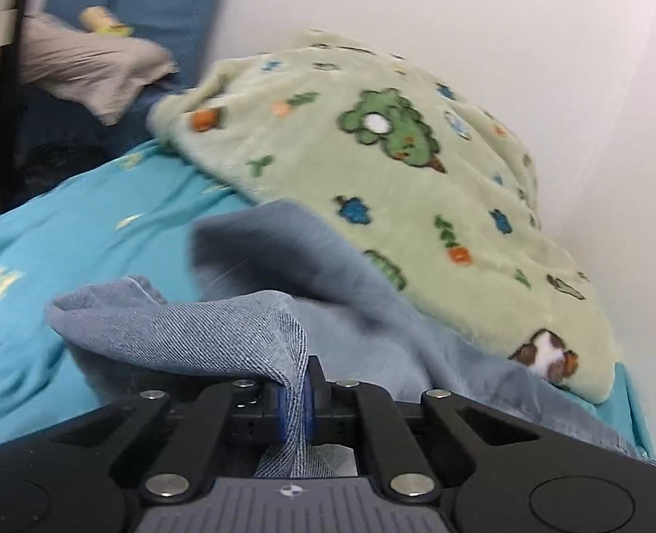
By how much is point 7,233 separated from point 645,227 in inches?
44.93

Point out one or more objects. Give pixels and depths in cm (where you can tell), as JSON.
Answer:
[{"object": "sheet", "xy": [40, 262], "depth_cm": 35.6}, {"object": "garment", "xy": [202, 329]}, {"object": "blanket", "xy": [404, 160], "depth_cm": 63.0}]

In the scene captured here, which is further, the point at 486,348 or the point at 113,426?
the point at 486,348

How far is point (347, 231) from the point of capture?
0.56 m

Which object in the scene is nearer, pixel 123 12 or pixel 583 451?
pixel 583 451

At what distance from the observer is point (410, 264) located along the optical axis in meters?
0.55

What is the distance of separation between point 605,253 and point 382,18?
2.763 ft

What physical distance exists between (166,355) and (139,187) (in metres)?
0.51

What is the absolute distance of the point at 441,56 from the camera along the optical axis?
100.1 centimetres

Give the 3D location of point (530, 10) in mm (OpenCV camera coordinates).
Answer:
(572, -693, 886)

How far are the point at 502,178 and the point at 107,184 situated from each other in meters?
0.72

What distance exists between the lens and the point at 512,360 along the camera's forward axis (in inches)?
19.64

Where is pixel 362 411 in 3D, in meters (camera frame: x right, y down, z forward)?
(0.007, 0.030, 0.083)

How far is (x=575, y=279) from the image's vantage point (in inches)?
26.89

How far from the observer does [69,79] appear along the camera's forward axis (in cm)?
72.6

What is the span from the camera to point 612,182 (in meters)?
0.93

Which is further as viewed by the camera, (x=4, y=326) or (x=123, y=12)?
(x=123, y=12)

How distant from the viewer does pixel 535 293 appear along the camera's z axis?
1.820 ft
